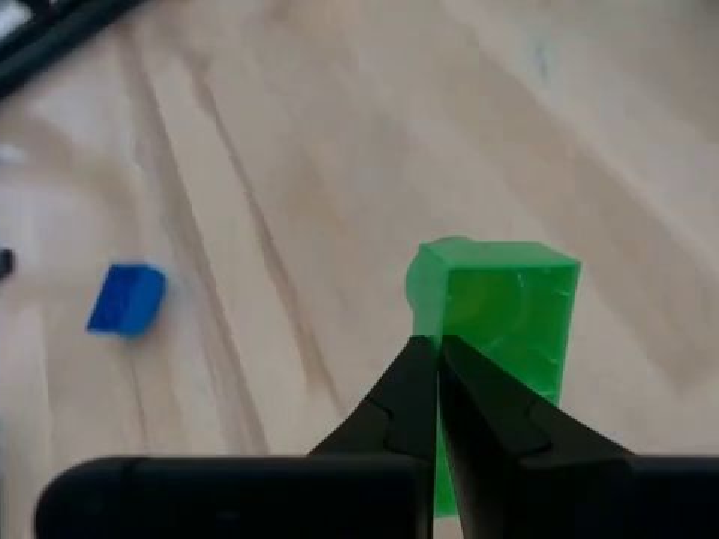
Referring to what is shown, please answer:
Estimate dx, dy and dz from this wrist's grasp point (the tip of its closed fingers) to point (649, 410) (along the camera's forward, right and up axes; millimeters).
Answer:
(97, 111, -43)

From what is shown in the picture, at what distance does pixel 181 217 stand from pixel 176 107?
0.392ft

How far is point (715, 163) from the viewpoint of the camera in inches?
9.36

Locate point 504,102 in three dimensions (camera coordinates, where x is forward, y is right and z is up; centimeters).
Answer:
(30.1, 9.1, 10.5)

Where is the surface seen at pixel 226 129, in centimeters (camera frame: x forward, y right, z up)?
(38.6, -10.3, 10.9)

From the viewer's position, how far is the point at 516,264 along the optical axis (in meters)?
0.109

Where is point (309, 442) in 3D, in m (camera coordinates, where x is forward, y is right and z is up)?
(0.258, -0.026, -0.092)

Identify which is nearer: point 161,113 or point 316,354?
point 316,354

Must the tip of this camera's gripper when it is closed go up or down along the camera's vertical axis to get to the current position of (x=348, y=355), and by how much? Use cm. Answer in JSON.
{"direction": "down", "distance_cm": 2.8}

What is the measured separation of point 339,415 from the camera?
258 mm

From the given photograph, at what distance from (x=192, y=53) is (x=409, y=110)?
237 mm

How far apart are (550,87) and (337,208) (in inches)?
5.97

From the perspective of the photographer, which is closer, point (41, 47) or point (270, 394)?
point (270, 394)

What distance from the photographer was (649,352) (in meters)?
0.215

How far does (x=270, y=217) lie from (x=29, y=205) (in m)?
0.255

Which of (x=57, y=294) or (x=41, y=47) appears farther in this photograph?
(x=41, y=47)

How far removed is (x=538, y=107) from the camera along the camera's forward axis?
11.44 inches

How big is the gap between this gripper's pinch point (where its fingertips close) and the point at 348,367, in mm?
164

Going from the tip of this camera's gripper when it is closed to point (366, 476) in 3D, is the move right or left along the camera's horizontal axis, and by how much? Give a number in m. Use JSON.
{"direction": "left", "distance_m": 0.016}

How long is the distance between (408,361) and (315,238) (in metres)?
0.228

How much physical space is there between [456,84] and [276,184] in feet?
0.457

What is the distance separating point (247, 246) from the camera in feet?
1.080

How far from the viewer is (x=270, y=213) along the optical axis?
334 mm

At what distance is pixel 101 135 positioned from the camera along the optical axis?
445mm

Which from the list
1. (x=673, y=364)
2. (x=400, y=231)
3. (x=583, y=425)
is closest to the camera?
(x=583, y=425)

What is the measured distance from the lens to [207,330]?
12.32 inches

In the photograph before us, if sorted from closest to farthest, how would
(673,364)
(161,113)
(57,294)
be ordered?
(673,364), (57,294), (161,113)
